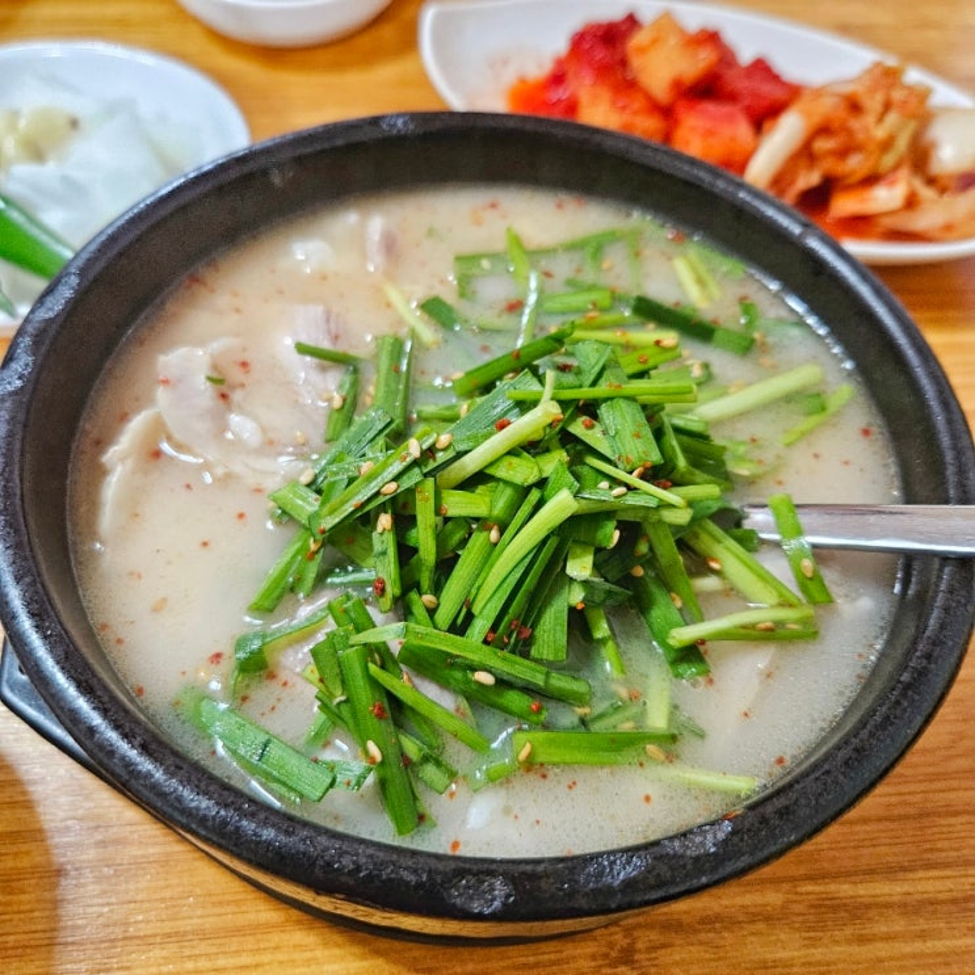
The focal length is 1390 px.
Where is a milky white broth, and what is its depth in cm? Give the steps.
Location: (274, 411)
Endpoints: (97, 398), (871, 660)
Size in the image = √((871 − 97)² + (660 − 398)²) = 817 px
True size ≈ 14.2 cm
Depth = focal length × true size ÷ size in the image = 1390 × 14.2 ÷ 817 = 24.2 cm
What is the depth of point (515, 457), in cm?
22.0
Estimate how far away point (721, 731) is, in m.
0.223
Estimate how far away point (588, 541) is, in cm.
21.7
